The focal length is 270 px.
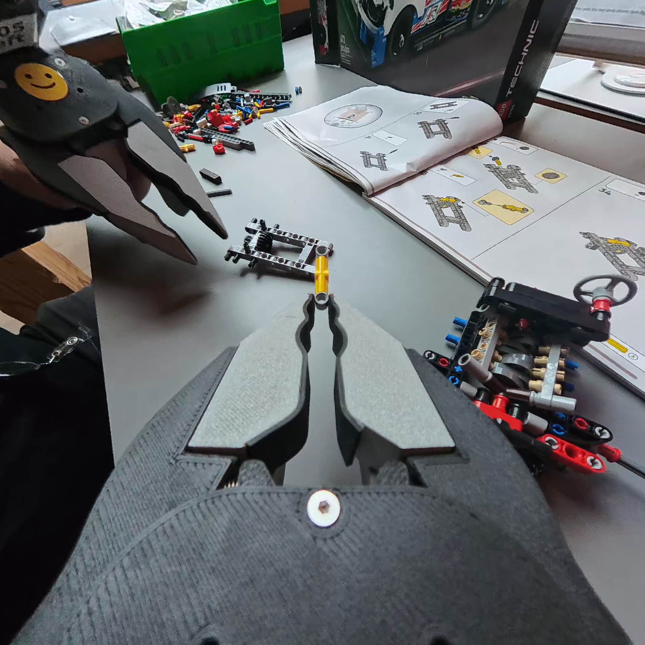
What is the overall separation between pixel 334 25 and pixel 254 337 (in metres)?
0.68

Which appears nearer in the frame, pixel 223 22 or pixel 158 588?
pixel 158 588

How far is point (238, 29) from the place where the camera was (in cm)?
49.1

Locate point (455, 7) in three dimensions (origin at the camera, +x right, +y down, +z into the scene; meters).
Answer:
(0.151, -0.359, 0.308)

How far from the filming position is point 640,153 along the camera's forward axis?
0.28 m

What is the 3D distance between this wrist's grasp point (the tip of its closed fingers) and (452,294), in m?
0.12

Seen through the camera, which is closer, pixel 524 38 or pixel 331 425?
pixel 331 425

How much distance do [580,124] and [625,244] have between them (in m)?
0.22

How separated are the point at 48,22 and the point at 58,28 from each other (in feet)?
0.21

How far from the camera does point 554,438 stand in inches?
4.85

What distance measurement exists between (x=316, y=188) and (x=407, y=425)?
302 mm

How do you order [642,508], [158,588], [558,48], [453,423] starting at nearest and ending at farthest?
1. [158,588]
2. [453,423]
3. [642,508]
4. [558,48]

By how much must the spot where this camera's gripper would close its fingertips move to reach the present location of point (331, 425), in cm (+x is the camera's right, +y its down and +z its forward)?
(0.6, 7.7, 1.2)

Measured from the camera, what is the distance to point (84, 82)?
193 millimetres

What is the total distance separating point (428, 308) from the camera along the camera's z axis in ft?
0.67

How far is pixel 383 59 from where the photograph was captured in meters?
0.43

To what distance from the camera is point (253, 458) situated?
64 millimetres

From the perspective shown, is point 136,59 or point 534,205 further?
point 136,59

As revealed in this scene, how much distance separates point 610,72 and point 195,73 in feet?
2.17

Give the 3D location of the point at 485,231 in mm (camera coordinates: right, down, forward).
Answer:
(142, -79, 235)

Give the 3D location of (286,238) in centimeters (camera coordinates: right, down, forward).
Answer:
(-3.3, -7.9, 25.2)

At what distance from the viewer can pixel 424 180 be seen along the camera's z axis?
11.32 inches

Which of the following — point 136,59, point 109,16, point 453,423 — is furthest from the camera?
point 109,16

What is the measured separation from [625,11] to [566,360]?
377 mm

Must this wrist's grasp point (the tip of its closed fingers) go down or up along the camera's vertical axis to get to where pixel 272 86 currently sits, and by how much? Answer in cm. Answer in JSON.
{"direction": "up", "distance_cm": 43.8}

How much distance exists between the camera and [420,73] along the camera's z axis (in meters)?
0.38

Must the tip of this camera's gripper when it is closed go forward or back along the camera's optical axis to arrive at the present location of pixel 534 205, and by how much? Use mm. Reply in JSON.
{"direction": "forward", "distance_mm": 93}
